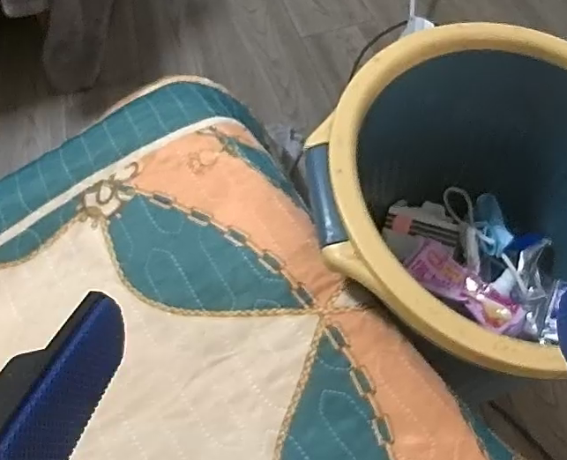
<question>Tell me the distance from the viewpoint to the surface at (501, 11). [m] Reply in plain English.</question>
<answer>Roughly 0.749 meters from the viewpoint.</answer>
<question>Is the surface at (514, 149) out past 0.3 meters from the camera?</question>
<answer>Yes.</answer>
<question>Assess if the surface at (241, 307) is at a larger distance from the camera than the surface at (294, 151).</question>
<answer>No.</answer>
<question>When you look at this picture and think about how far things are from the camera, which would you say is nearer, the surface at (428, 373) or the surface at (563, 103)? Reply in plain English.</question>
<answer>the surface at (428, 373)</answer>
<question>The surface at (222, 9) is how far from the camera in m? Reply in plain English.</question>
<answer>0.793 meters or so.</answer>
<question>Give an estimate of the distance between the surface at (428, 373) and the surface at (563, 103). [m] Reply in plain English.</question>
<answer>Roughly 0.243 meters.</answer>
